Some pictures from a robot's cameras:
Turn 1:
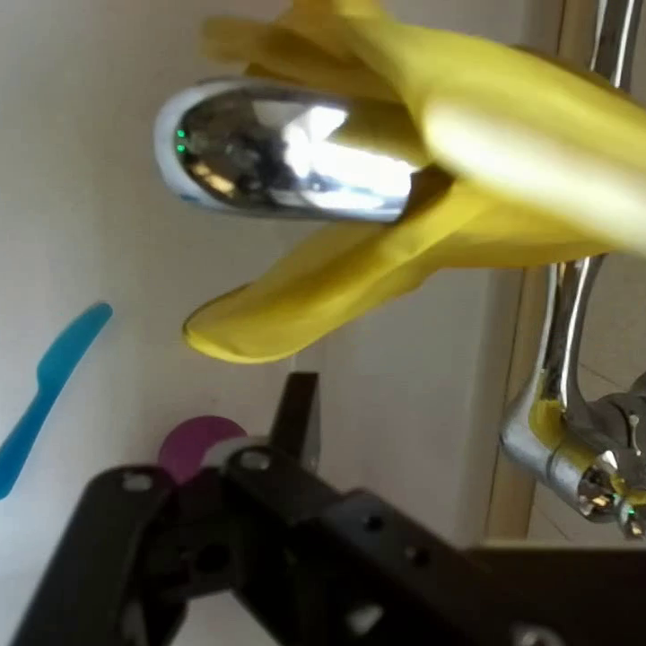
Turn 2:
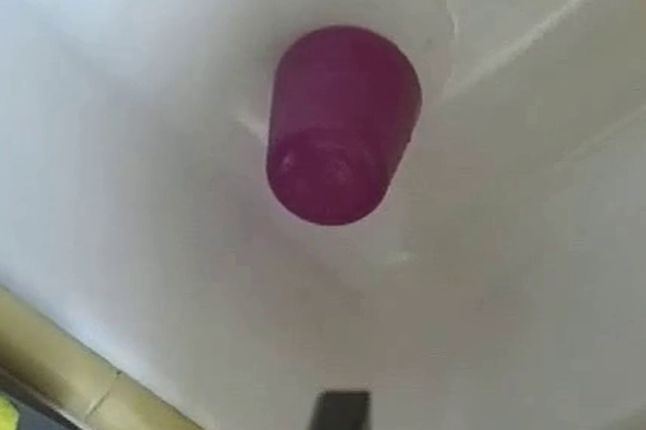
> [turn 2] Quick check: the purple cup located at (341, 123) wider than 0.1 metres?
no
